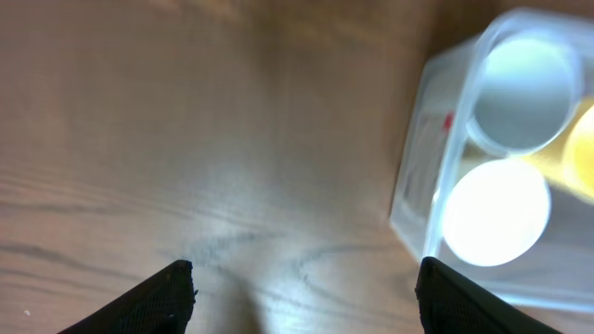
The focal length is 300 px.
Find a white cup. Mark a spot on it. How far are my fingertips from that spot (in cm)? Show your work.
Where the fingertips would meet: at (296, 274), depth: about 9.5 cm
White cup: at (531, 80), depth: about 22.5 cm
Ahead = object depth - fingertip depth = 22.5 - 9.5 = 13.0 cm
Right of the fingertips: about 17.6 cm
Down from the fingertips: about -10.0 cm
Straight-line distance = sqrt(ahead^2 + right^2 + down^2) = sqrt(13.0^2 + 17.6^2 + (-10.0)^2) = 24.1 cm
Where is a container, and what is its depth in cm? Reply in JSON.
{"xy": [543, 279], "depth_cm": 33.3}
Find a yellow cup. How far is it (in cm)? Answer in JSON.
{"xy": [563, 160], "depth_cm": 21.5}
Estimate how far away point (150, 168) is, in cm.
26.9
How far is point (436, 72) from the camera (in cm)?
26.0
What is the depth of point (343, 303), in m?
0.32
